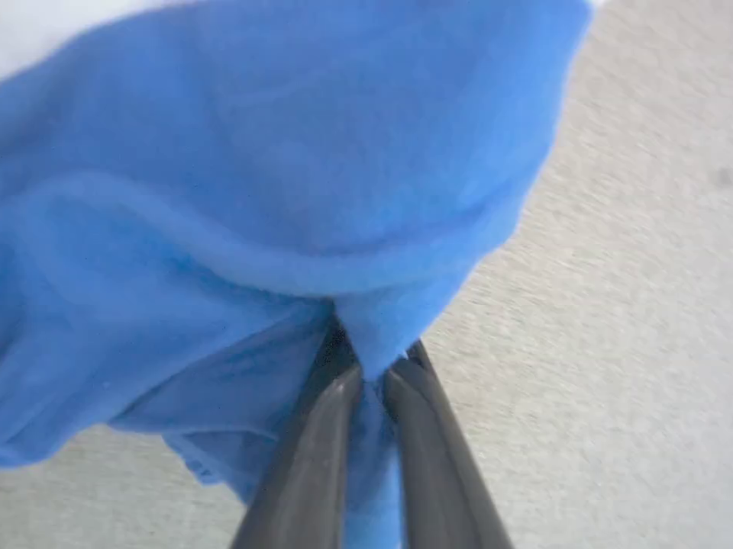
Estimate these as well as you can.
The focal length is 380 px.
- What's the z-distance of the point at (588, 313) from the camera?
- about 6.3 in
- Tell me how far into the scene the point at (608, 165) sits, measured from the camera.
- about 6.3 in
- How far does the point at (730, 218) lie from the point of view of this shot?
- about 7.1 in
- Kindly provide the distance between the point at (608, 165) and the point at (656, 331).
- about 3.0 in
- Between the point at (588, 313) and the point at (630, 295), how far is it?
- about 0.9 in
- Distance from the point at (730, 218) to the point at (562, 333)?
- about 4.3 in
